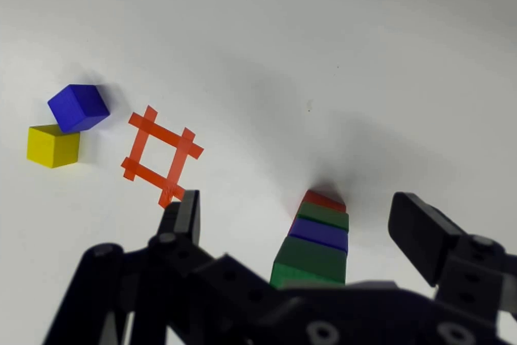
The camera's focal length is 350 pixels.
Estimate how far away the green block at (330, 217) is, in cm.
34.3
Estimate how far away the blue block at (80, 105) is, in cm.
46.9
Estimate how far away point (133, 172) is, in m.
0.518
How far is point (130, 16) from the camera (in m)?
0.475
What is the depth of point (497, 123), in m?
0.359
